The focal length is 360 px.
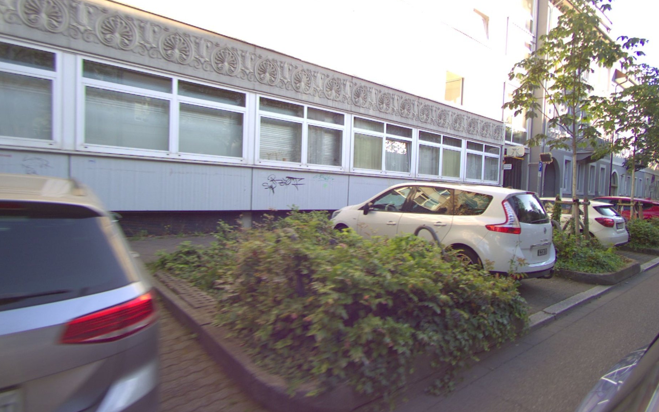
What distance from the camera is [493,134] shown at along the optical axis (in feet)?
55.6

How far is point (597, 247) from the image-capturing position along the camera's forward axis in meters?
7.89

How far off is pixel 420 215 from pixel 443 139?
9.41 metres

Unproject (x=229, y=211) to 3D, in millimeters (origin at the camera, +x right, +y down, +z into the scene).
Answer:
(-2606, 149, 9237)

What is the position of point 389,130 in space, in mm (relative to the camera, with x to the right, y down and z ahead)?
(2158, -2622, 12883)

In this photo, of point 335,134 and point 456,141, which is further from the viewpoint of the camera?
point 456,141

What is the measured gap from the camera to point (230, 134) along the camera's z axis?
9151mm

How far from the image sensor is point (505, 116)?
17.6m

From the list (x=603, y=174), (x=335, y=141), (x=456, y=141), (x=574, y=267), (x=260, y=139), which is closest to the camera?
(x=574, y=267)

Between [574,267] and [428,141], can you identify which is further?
[428,141]

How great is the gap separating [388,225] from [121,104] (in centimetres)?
624

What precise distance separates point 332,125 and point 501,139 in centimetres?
1049

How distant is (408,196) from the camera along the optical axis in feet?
21.2

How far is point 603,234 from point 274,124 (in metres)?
9.03

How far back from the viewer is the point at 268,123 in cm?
991

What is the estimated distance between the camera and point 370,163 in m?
12.4

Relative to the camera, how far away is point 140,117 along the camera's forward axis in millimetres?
7896

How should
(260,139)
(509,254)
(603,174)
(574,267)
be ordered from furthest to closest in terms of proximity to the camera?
(603,174), (260,139), (574,267), (509,254)

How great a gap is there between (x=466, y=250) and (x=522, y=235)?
794 millimetres

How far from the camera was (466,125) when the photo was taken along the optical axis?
50.6 ft

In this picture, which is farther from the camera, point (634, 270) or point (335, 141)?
point (335, 141)

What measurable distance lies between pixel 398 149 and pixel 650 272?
25.8ft

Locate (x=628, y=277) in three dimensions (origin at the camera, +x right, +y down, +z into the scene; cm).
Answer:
(575, 133, 692)
